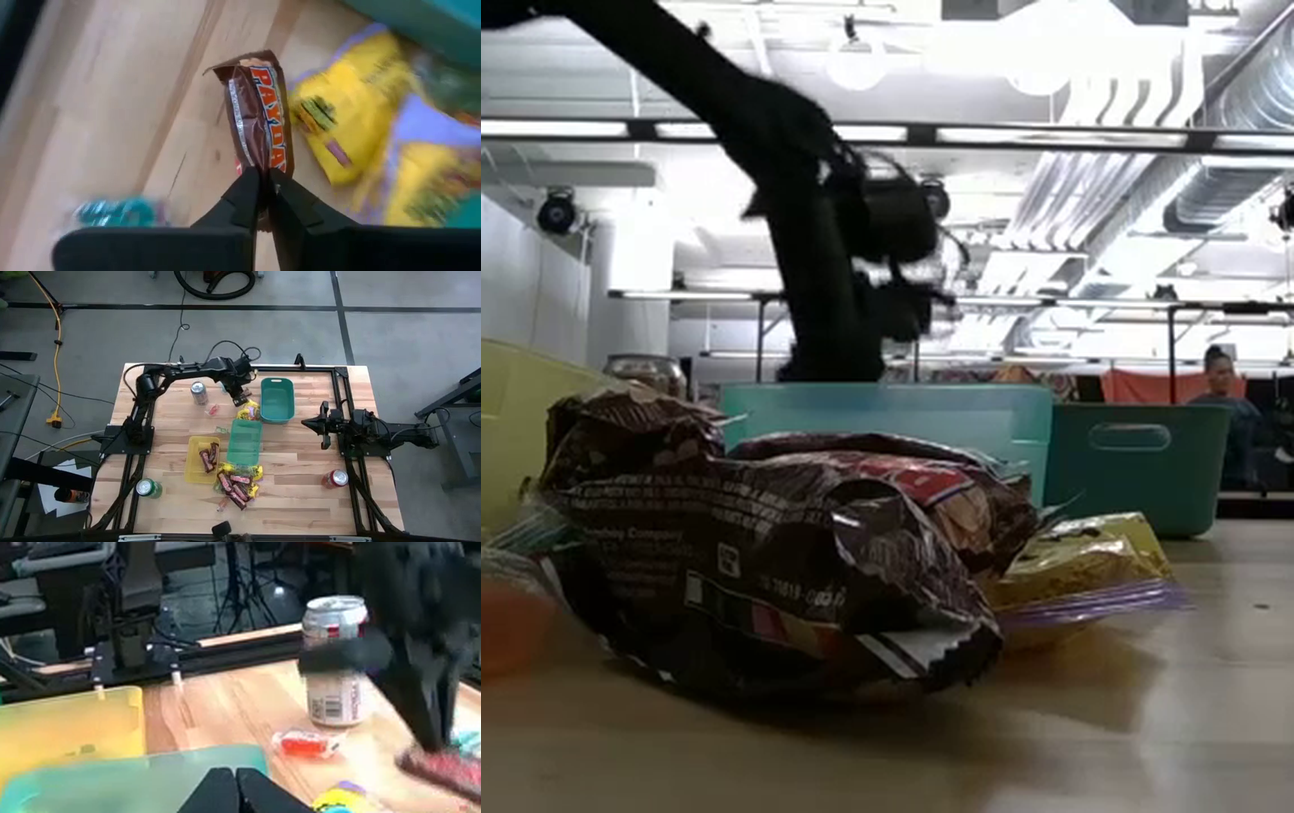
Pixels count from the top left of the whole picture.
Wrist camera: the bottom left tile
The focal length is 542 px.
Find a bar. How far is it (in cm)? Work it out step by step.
Location: (466, 777)
Endpoints: (457, 793), (469, 753)
Apparent size = sqrt((469 - 457)^2 + (793 - 753)^2) = 42 px
Physical size: about 3.0 cm
Distance = focal length * physical size / apparent size = 542 * 3.0 / 42 = 38.7 cm
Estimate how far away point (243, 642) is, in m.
0.82
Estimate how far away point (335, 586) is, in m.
2.81
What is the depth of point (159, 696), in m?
0.71
